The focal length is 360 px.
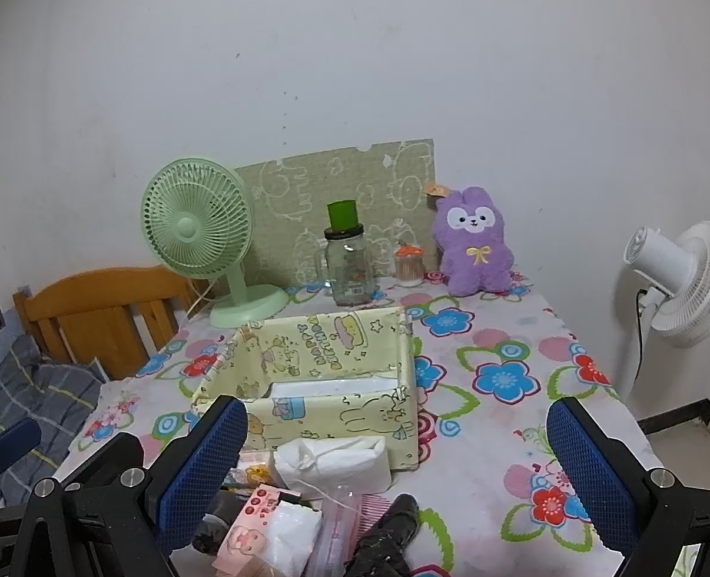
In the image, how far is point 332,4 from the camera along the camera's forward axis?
1.920 ft

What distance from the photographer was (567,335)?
451mm

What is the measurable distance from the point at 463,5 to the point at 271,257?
70.0cm

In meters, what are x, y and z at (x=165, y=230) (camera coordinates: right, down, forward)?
(-0.333, -0.101, 0.566)

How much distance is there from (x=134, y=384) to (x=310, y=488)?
1.389ft

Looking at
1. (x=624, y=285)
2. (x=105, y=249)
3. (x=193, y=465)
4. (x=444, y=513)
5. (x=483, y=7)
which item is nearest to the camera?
(x=193, y=465)

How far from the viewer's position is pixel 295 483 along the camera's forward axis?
0.259m

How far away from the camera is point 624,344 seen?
78.9cm

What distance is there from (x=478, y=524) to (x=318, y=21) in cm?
85.0

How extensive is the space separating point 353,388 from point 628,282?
0.769 m

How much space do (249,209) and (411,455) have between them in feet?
1.495

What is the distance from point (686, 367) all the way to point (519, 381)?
982mm

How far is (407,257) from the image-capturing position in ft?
2.212

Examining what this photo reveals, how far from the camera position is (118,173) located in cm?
76.5

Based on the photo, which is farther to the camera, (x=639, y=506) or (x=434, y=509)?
(x=434, y=509)

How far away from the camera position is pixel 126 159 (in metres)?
0.750

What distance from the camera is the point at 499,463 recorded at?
0.934 ft

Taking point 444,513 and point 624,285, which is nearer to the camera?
point 444,513

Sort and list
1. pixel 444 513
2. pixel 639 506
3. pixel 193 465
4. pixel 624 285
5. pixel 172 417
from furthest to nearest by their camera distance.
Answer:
pixel 624 285 > pixel 172 417 > pixel 444 513 > pixel 193 465 > pixel 639 506

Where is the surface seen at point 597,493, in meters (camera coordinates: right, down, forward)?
(0.059, 0.052, 0.065)

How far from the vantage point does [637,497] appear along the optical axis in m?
0.050

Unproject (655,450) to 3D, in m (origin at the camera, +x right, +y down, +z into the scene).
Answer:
(1.055, 0.584, 0.863)

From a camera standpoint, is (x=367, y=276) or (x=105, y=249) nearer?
(x=367, y=276)
